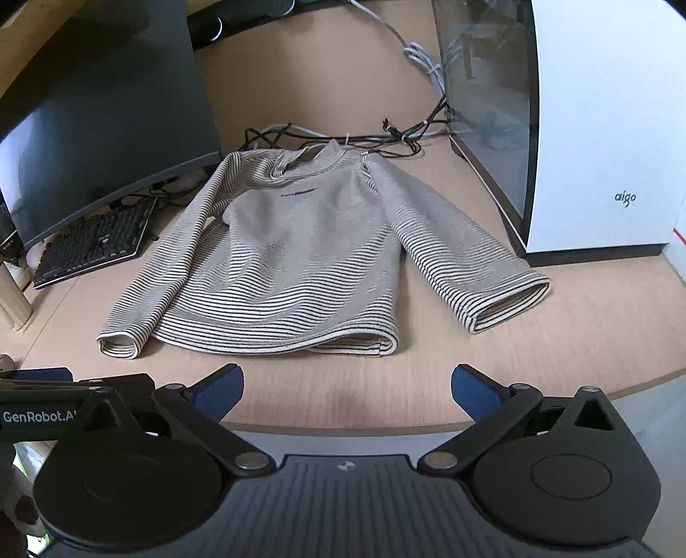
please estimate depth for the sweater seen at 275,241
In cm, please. About 35.1cm.
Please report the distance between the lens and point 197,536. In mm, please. About 34mm.
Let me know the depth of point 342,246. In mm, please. About 317mm.
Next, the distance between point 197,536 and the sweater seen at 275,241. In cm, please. About 33.8cm.
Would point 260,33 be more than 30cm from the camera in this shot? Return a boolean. True
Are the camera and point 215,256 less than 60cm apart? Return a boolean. True
